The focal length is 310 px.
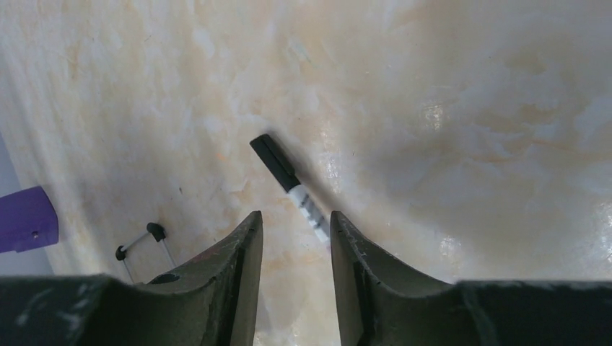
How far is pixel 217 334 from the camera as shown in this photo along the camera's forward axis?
67 mm

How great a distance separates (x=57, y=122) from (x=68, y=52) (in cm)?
14.3

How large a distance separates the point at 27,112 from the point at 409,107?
2.151ft

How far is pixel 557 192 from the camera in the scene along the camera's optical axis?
11.4 centimetres

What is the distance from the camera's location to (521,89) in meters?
0.11

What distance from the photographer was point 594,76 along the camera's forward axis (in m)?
0.10

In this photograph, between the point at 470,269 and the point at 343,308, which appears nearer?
the point at 343,308

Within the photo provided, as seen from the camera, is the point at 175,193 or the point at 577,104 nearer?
the point at 577,104

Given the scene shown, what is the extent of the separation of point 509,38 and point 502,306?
11.4 centimetres

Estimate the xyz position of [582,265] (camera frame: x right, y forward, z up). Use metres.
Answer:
(0.104, 0.116, -0.034)

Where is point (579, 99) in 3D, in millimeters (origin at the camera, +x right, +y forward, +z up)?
(92, 104, 26)

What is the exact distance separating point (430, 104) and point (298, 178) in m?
0.09

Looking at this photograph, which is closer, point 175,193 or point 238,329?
point 238,329

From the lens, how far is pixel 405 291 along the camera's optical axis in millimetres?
62

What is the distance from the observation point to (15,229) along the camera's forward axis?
1.825ft

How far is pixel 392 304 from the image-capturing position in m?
0.05

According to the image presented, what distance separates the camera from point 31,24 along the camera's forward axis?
1.318 ft

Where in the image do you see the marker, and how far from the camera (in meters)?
[285, 176], 0.185 meters
